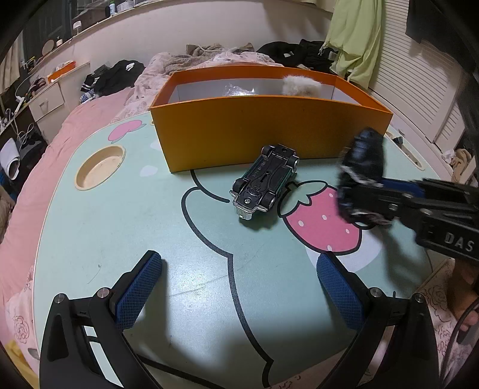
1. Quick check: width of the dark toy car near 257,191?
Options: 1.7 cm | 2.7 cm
2.7 cm
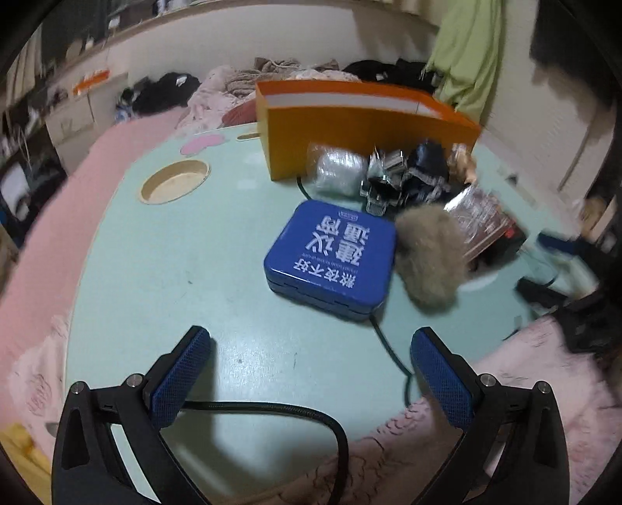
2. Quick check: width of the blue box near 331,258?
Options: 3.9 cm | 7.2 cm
7.2 cm
